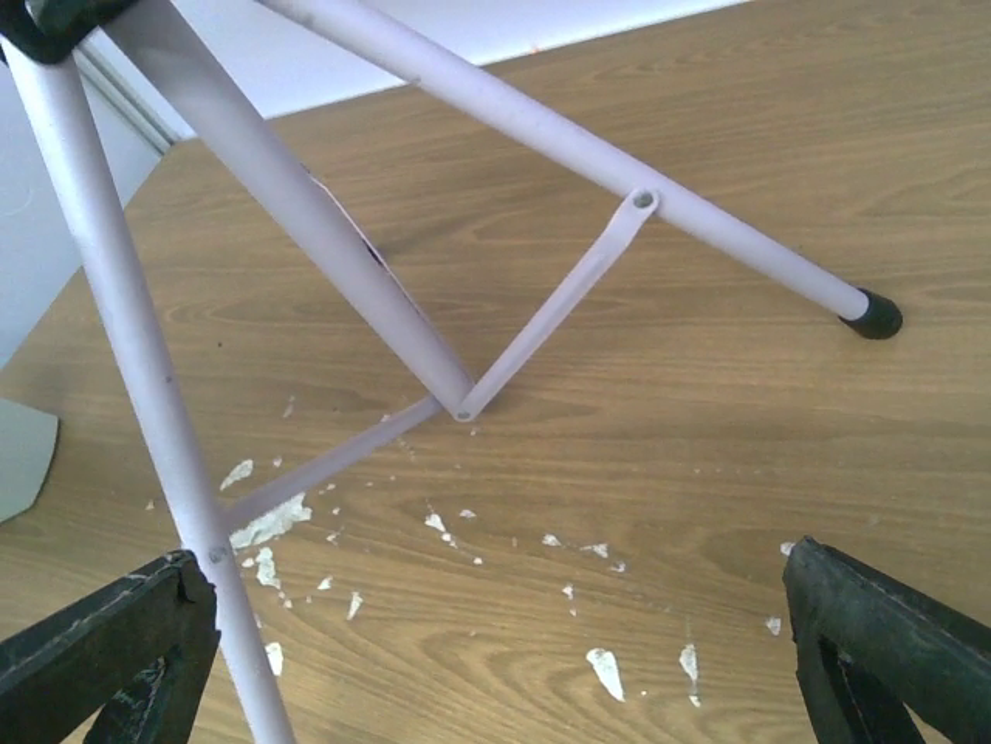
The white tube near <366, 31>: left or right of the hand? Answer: For the white tube near <366, 31>, it's left.
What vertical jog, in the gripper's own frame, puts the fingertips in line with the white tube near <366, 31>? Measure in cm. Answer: It's 8.3 cm up.
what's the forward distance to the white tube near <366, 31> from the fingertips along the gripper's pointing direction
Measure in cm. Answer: I'd say 11.6 cm.
